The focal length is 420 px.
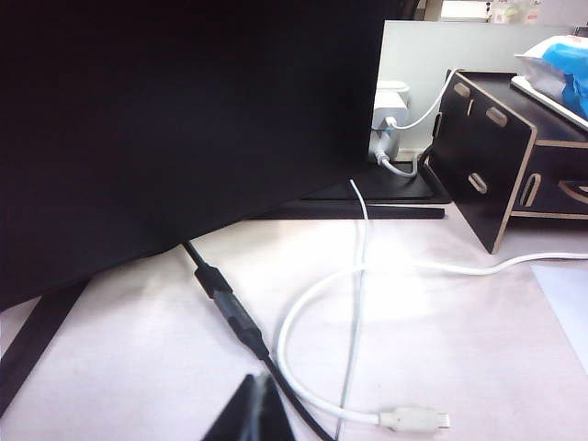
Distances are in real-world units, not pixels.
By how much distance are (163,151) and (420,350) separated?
213mm

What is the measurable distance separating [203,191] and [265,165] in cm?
5.2

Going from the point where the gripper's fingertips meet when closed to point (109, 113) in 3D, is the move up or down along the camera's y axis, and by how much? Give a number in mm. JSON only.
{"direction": "up", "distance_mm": 96}

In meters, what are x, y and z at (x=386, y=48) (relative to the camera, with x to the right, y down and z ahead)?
(0.102, -0.209, 0.506)

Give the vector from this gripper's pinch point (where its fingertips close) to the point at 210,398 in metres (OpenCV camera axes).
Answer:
(-0.045, 0.067, 0.154)

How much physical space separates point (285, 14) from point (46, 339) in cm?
26.5

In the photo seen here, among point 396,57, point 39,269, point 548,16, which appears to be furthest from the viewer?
point 548,16

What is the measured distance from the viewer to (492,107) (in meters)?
0.374

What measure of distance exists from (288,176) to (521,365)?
0.698 ft

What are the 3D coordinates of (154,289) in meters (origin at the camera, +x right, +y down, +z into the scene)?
(-0.115, 0.053, 0.327)

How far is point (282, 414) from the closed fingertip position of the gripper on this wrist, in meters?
0.162

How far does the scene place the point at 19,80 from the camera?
0.635ft

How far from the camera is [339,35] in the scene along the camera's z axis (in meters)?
0.301

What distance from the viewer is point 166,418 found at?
23.8 centimetres

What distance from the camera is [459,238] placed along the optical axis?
40.3 centimetres

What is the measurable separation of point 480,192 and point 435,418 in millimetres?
227

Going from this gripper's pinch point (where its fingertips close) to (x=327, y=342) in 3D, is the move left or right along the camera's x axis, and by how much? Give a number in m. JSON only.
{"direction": "right", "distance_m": 0.027}

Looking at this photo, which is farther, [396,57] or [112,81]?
[396,57]

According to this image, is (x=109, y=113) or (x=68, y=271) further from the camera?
(x=68, y=271)

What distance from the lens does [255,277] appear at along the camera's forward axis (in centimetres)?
34.5

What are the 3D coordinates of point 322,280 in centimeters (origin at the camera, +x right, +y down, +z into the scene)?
(1.7, 4.8, 34.0)

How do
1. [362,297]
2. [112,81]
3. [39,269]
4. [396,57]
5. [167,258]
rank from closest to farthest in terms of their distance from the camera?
[112,81] → [39,269] → [362,297] → [167,258] → [396,57]

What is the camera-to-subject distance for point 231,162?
295 millimetres

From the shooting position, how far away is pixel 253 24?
0.255 meters

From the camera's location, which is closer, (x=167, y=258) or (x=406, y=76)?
(x=167, y=258)

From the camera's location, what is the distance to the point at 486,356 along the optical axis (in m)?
0.282

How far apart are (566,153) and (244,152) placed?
0.250 meters
